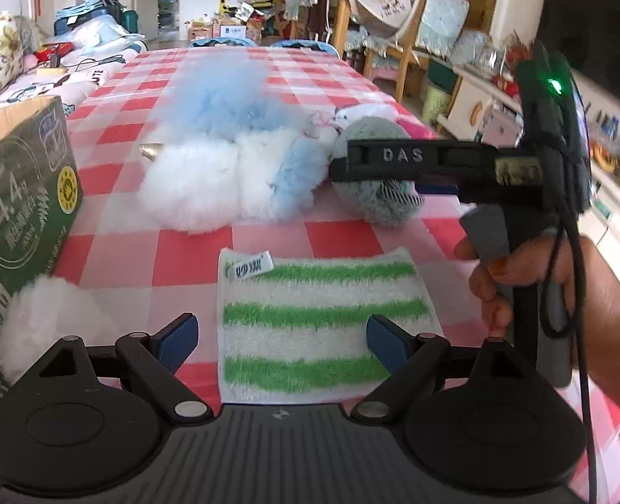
Q: Is the spot at pixel column 315, row 392 nearer to the camera than the spot at pixel column 338, row 1, or the other way round?
A: The spot at pixel column 315, row 392.
Q: what is distance between the spot at pixel column 400, row 249 and the spot at pixel column 315, row 392
Report lengths in cm. Roughly is fine.
A: 11cm.
Q: Q: distance between the spot at pixel column 482, row 138 and the spot at pixel column 395, row 72 in cm? Roughly is fine.
A: 97cm.
Q: does the camera sit more than 85cm from the spot at pixel column 395, row 72
Answer yes or no.
A: Yes.
Q: Measure the straight-line distance from the spot at pixel column 389, row 252 to the spot at pixel column 320, row 210. Report lengths in cm. Roughly is fine.
A: 6cm.
Q: Of the spot at pixel column 320, row 210 and the spot at pixel column 482, row 138, which one is farther from the camera?
A: The spot at pixel column 482, row 138.
Q: Range to the spot at pixel column 389, row 252 in cm? Roughly is fine.
A: 20cm.
